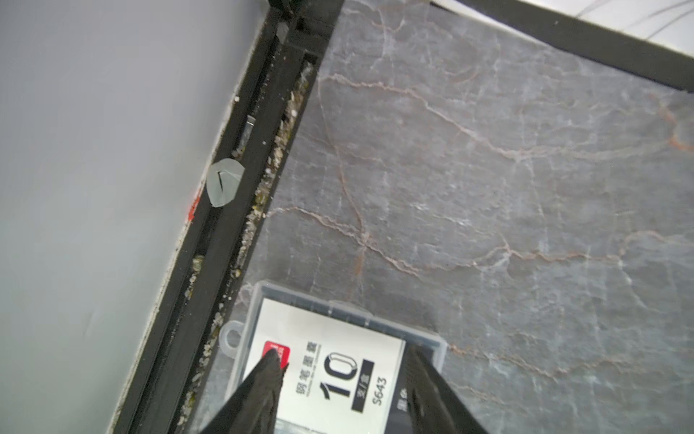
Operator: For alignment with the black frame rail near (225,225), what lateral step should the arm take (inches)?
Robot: left 2.7 inches
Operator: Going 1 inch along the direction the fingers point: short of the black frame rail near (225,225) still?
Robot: yes
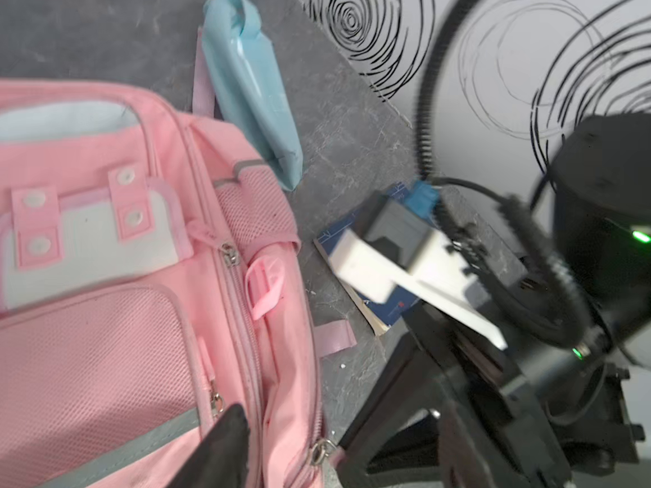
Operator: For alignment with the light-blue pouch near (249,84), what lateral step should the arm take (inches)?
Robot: left 4.3 inches
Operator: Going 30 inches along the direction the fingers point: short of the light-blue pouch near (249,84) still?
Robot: no
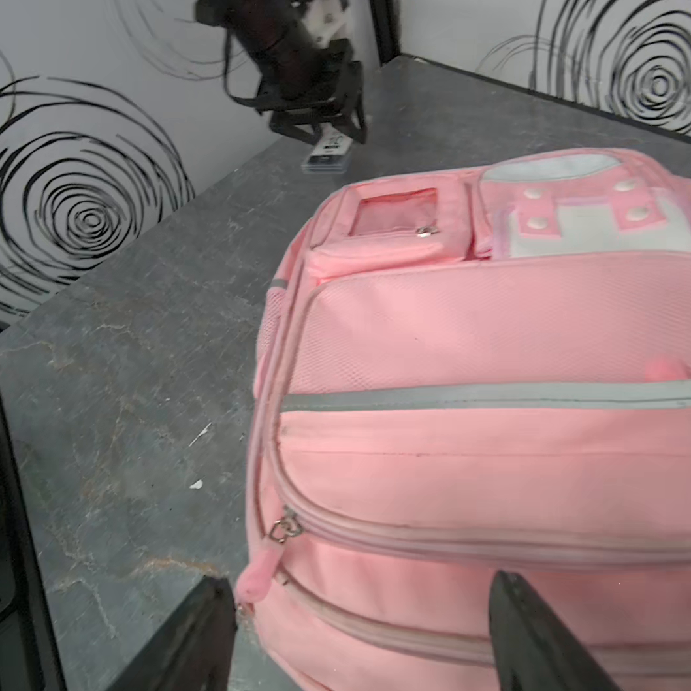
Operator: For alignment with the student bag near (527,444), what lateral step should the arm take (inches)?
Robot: right 2.7 inches
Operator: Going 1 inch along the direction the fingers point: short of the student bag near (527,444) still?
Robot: yes
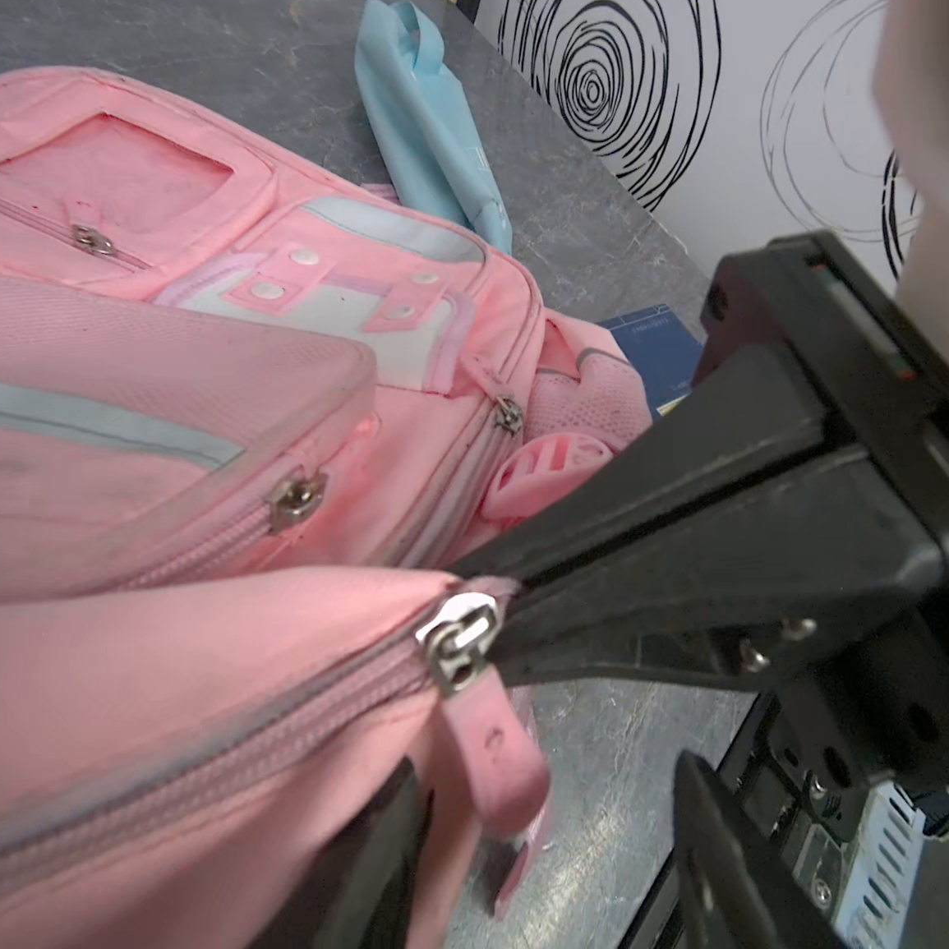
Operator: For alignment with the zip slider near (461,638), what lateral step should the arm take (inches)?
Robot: left 0.5 inches
